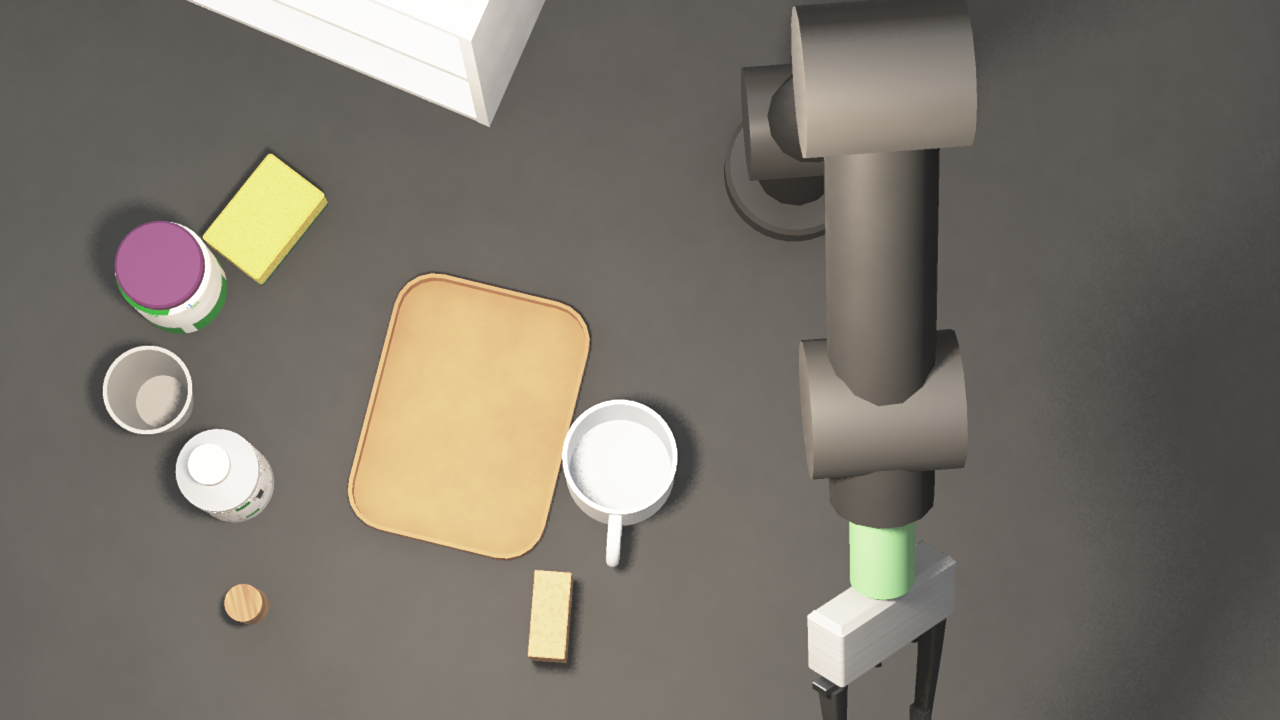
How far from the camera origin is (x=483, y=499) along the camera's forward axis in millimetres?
2257

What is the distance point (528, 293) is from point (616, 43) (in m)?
0.217

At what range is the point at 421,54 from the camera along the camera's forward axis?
216.4 cm

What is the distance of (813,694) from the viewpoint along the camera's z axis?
2.239 meters

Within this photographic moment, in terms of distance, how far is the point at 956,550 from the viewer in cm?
225.6

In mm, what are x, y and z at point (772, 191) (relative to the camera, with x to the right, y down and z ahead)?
(104, -132, 2239)

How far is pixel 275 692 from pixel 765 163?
57.4 centimetres

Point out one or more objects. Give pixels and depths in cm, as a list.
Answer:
- mug [619, 466]: 226.0 cm
- cylinder [246, 604]: 220.3 cm

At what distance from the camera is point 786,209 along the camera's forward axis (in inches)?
88.91

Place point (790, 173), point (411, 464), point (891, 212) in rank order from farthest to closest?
point (411, 464), point (790, 173), point (891, 212)

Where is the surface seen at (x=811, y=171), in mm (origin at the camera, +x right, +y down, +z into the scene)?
(125, -138, 2090)

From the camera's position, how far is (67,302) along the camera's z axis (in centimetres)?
228.1

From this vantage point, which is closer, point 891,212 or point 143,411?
point 891,212

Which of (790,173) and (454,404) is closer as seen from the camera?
(790,173)

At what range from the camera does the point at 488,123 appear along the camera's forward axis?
7.515ft

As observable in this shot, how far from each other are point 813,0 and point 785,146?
0.336m

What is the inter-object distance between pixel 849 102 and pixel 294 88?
2.849 ft

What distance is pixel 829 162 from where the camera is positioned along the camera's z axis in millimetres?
1599
